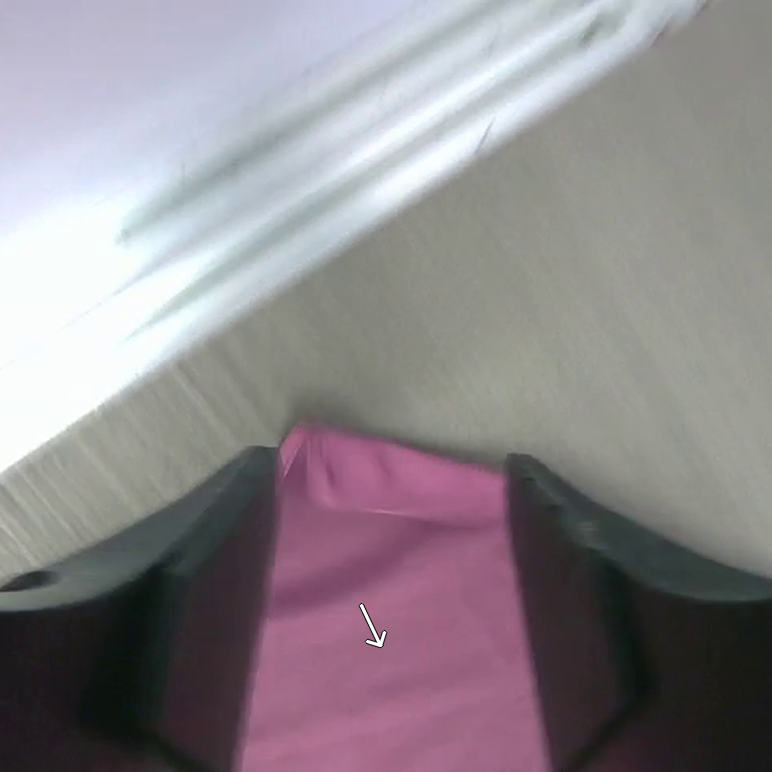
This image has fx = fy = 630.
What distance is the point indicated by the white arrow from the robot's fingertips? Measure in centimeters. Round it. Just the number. 17
